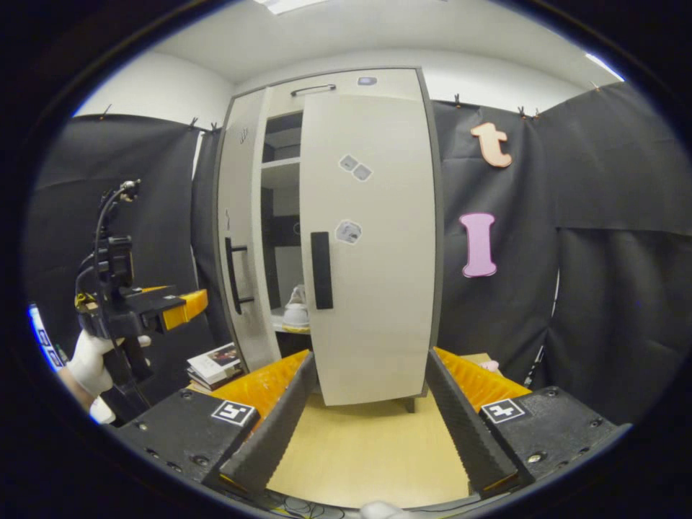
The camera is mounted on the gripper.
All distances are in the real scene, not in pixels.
The point at <217, 198> lies at a distance from the point at <395, 268> of about 0.45 m.
The distance between the lens and the point at <329, 232> is 0.41 m.
For the point at <395, 268> versus the point at <486, 327>, closer to the camera is the point at <395, 268>.
The camera depth at the point at <404, 365> is 0.47 m.
From the camera's viewpoint, the farther of the point at <521, 231> and the point at <217, 198> is the point at <521, 231>.
